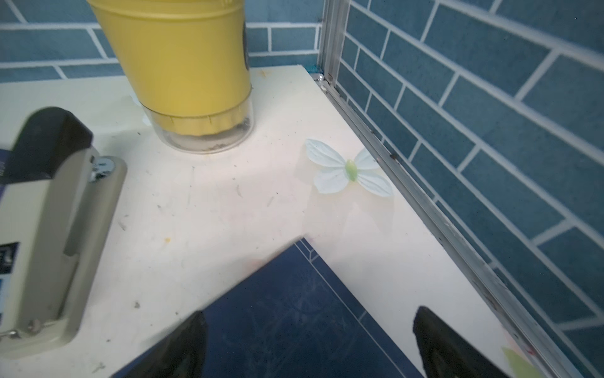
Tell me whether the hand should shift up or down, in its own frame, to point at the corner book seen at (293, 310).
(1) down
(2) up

1

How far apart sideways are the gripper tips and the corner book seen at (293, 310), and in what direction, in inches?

left 0.3 in

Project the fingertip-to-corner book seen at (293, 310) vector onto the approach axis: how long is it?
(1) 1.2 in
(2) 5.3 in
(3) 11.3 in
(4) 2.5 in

1

